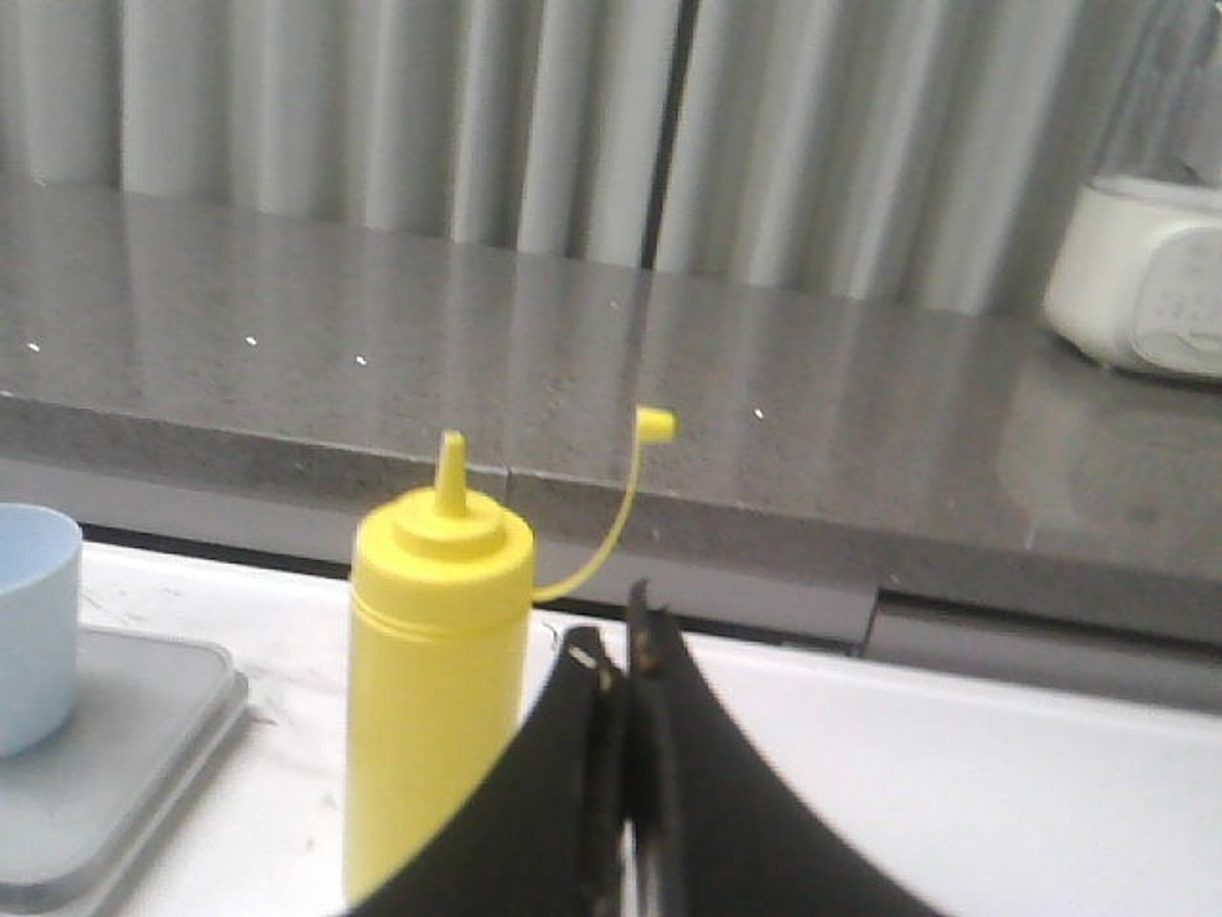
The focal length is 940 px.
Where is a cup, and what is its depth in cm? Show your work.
Location: (33, 621)
Edges: (41, 507), (41, 740)
Span in the image = 740 − 507 = 233 px
Physical span ≈ 9.1 cm
Distance = focal length × physical span ÷ span in the image = 940 × 9.1 ÷ 233 = 36.7 cm
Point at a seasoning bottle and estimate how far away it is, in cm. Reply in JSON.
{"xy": [432, 690], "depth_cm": 31.5}
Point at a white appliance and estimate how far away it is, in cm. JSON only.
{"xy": [1140, 277], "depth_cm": 84.2}
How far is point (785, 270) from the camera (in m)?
1.109
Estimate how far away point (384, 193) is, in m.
1.118
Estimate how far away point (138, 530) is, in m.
0.602
